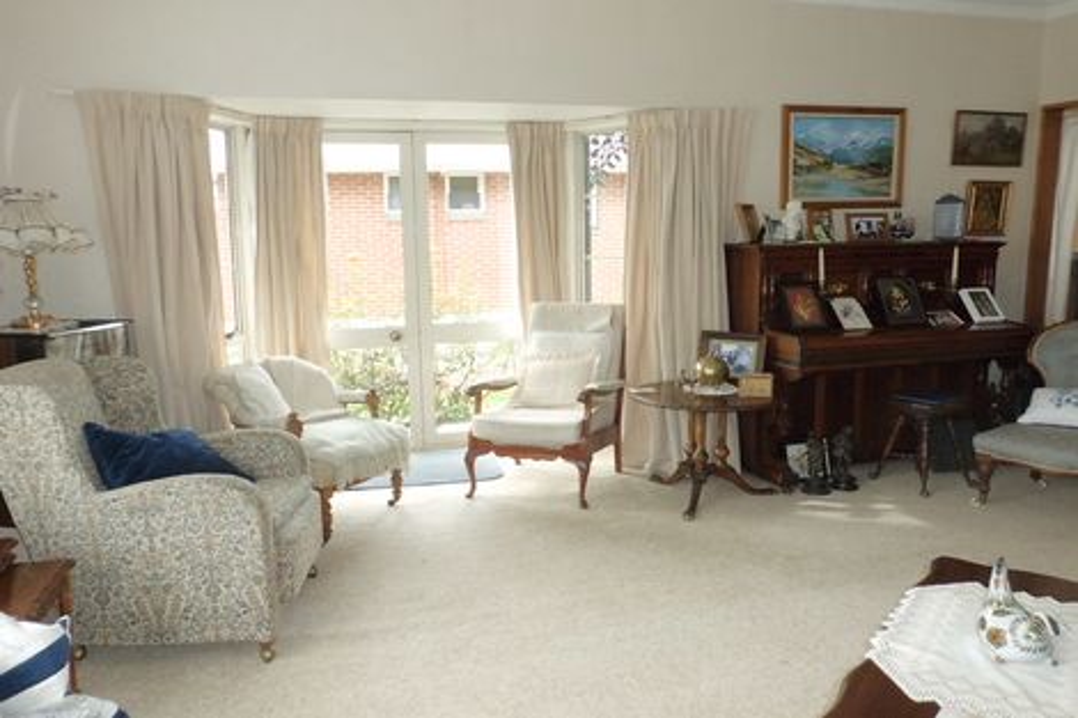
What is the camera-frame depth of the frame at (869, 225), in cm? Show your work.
Opposite edges: (844, 225), (890, 224)
Physical size across the line of sight ≈ 26.9 cm
Apparent size = √((890 - 844)² + (225 - 224)²) = 46 px
Focal length ≈ 780 px
Distance from the camera = focal length · physical size / apparent size = 780 · 26.9 / 46 = 456.1 cm
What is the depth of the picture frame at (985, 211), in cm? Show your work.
Opposite edges: (988, 180), (988, 237)
Physical size across the line of sight ≈ 36.4 cm
Apparent size = 237 - 180 = 57 px
Distance from the camera = focal length · physical size / apparent size = 780 · 36.4 / 57 = 498.1 cm
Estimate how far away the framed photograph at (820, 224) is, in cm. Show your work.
Opposite edges: (821, 206), (821, 242)
Physical size across the line of sight ≈ 19.6 cm
Apparent size = 242 - 206 = 36 px
Distance from the camera = focal length · physical size / apparent size = 780 · 19.6 / 36 = 424.7 cm
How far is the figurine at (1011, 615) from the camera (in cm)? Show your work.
Opposite edges: (988, 581), (1055, 661)
Physical size across the line of sight ≈ 20.9 cm
Apparent size = √((1055 - 988)² + (661 - 581)²) = 104 px
Distance from the camera = focal length · physical size / apparent size = 780 · 20.9 / 104 = 156.7 cm
